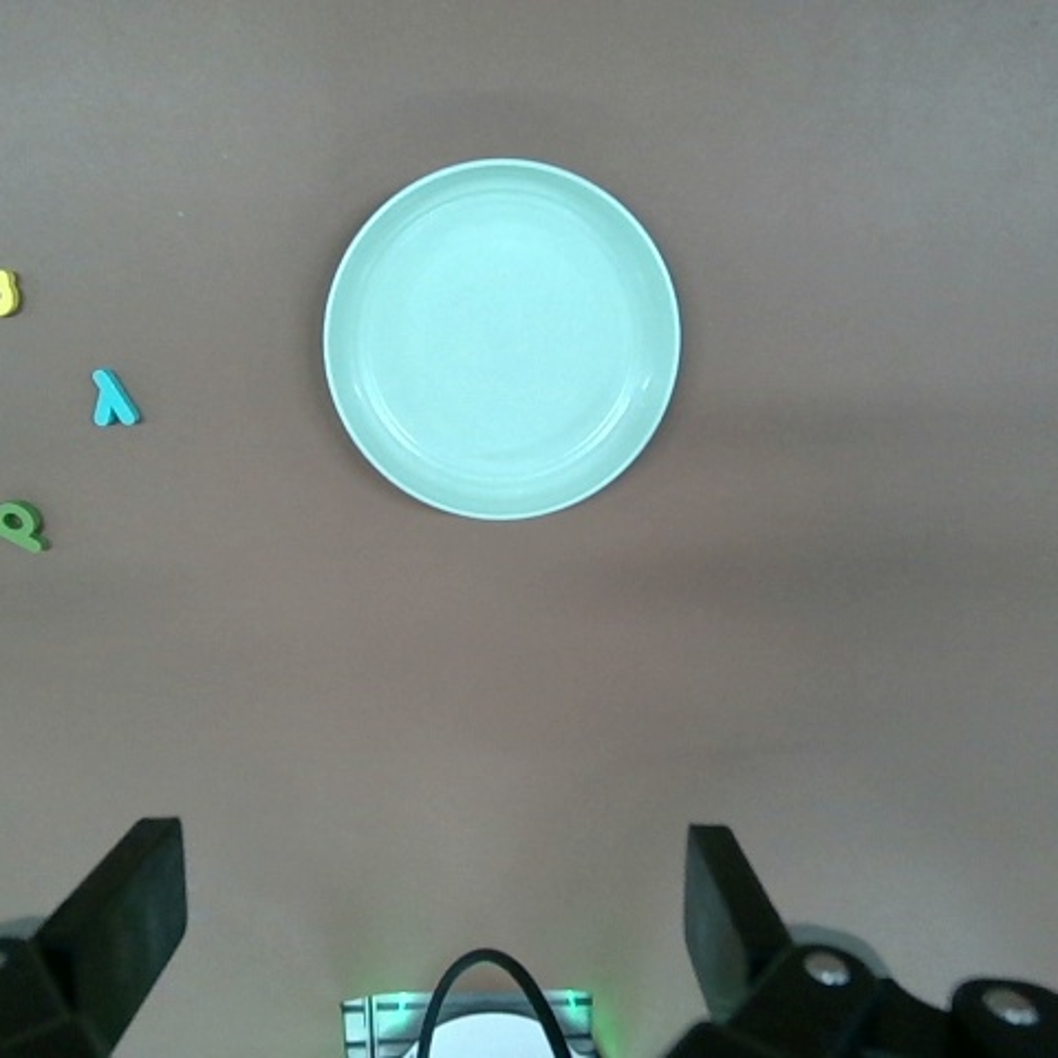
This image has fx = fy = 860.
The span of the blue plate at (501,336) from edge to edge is 7.7 inches.
